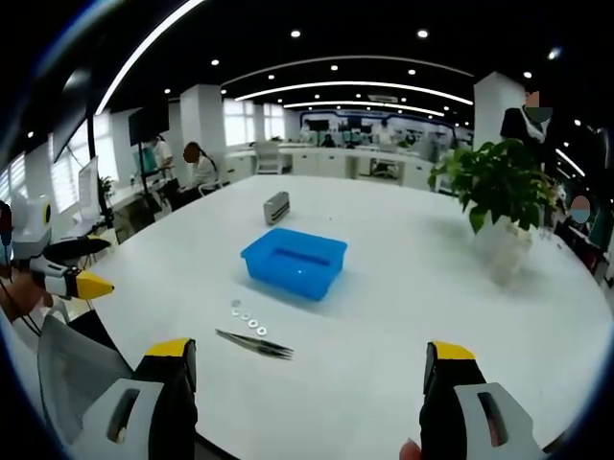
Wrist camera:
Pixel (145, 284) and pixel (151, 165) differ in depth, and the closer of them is pixel (145, 284).
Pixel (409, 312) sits 29 centimeters from the camera.
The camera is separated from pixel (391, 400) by 17 centimeters.
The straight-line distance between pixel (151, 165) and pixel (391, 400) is 205 centimeters.
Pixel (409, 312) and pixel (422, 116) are 611 centimeters apart.
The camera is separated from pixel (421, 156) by 276 centimeters.
